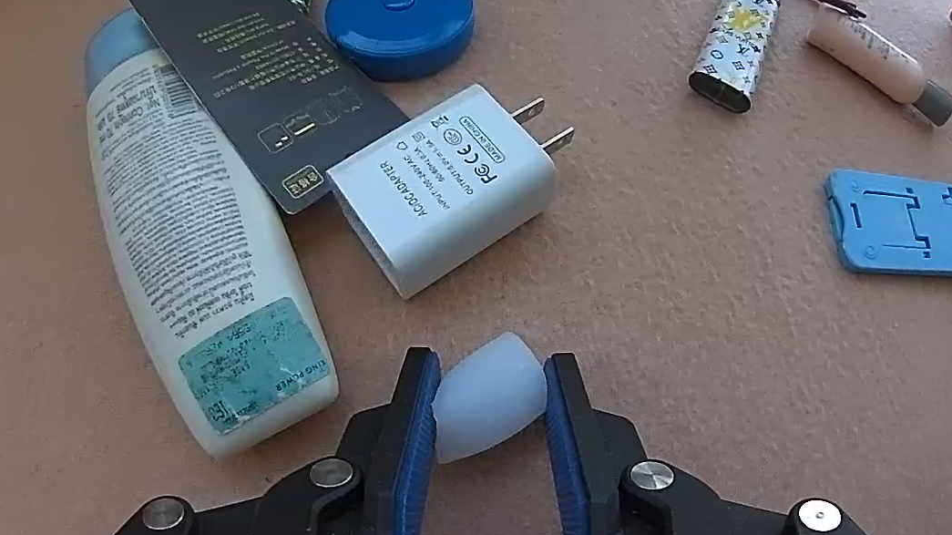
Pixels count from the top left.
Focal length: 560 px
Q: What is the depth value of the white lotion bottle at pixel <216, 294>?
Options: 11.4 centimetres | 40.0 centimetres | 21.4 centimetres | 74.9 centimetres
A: 11.4 centimetres
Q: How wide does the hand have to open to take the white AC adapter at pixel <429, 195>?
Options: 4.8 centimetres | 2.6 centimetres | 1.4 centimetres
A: 4.8 centimetres
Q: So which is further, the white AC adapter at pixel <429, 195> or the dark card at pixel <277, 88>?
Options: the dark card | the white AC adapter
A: the dark card
